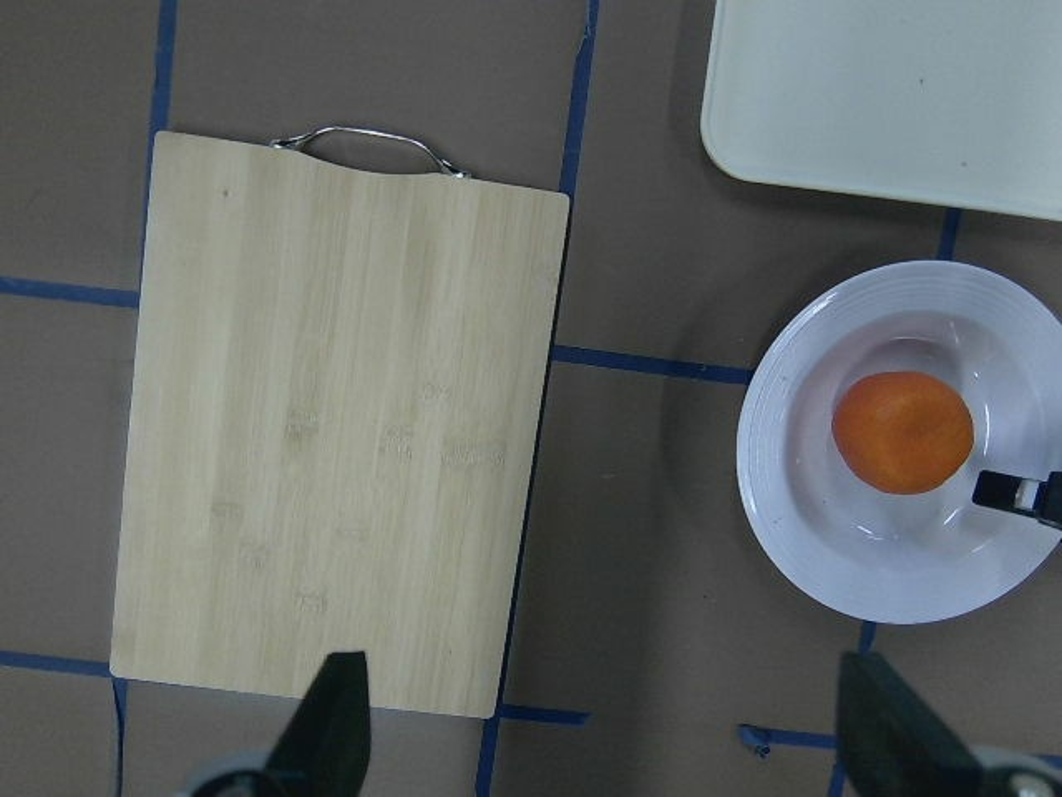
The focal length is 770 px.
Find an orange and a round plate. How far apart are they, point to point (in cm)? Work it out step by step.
Orange: at (901, 424), depth ≈ 42.9 cm
Round plate: at (880, 557), depth ≈ 49.3 cm
Difference across the image ≈ 8.9 cm
Depth difference = 49.3 - 42.9 = 6.4 cm
Straight-line distance = √(difference across the image² + depth difference²) = √(8.9² + 6.4²) = 11.0 cm
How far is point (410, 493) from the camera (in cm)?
47.6
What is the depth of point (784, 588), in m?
0.51
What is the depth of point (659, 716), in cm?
51.6
